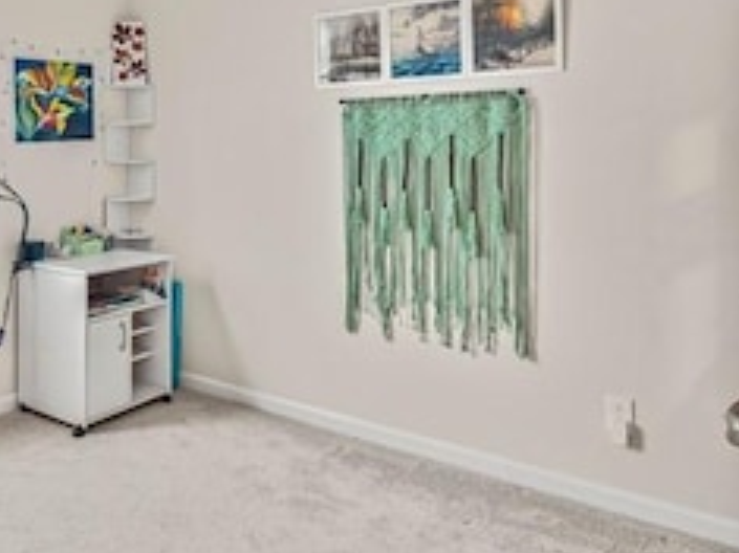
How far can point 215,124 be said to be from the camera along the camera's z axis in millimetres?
3787

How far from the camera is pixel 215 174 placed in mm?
3828

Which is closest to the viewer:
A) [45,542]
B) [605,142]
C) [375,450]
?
[45,542]

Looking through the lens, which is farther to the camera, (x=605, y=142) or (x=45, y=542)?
(x=605, y=142)

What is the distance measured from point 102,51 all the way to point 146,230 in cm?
98

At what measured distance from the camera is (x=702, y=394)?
2942mm

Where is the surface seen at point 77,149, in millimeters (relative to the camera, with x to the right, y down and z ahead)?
(-1470, -632, 3719)

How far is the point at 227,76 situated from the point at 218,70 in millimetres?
70

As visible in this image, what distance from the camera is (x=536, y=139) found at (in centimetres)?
307

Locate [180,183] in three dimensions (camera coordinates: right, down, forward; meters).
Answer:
(-0.98, -0.48, 3.94)

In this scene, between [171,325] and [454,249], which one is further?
[171,325]

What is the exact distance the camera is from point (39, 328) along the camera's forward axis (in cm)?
344

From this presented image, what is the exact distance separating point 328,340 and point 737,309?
1.55 meters

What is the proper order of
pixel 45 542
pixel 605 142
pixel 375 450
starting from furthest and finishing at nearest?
1. pixel 375 450
2. pixel 605 142
3. pixel 45 542

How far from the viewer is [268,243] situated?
3.74 m

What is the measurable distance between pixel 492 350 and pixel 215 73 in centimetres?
178

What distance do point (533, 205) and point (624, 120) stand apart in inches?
16.8

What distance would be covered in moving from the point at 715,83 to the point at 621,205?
0.48 m

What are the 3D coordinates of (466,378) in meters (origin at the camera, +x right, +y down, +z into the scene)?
(0.32, 0.36, 3.36)

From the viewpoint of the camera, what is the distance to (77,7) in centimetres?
360

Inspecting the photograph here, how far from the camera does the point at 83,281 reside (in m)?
3.28

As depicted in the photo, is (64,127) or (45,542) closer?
(45,542)

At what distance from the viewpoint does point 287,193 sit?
364 cm
